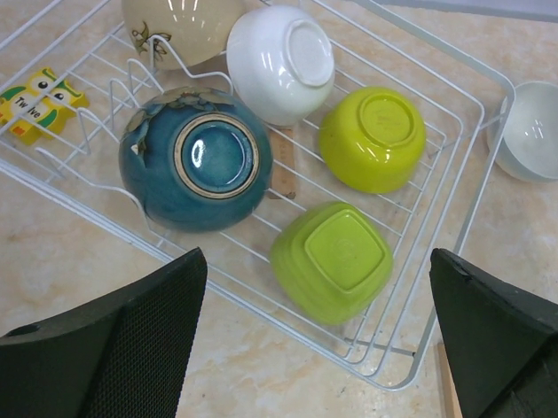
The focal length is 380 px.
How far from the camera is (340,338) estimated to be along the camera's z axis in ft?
1.153

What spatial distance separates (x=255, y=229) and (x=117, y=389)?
11.70 inches

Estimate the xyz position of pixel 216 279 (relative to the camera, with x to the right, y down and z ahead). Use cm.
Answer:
(-5.7, 6.5, 36.2)

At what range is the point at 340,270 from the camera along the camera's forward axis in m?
0.306

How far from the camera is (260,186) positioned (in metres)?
0.301

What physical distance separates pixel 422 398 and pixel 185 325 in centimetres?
30.9

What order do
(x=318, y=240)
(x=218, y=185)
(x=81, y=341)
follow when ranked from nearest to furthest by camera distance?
(x=81, y=341) → (x=218, y=185) → (x=318, y=240)

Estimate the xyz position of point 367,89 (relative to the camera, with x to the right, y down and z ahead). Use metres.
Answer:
(0.087, -0.117, 0.370)

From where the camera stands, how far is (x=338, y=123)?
360mm

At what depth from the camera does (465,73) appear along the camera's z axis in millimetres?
493

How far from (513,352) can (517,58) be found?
1.914 feet

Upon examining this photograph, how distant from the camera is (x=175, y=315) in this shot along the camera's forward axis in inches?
4.68

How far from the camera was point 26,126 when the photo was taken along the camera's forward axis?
0.370m

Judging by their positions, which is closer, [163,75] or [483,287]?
[483,287]

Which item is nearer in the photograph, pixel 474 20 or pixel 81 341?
pixel 81 341

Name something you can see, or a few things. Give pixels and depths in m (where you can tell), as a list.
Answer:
- wire dish rack (467, 218)
- wooden block (282, 174): 0.392 m

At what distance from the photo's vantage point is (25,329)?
0.279 ft

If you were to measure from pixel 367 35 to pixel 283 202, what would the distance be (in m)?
0.264
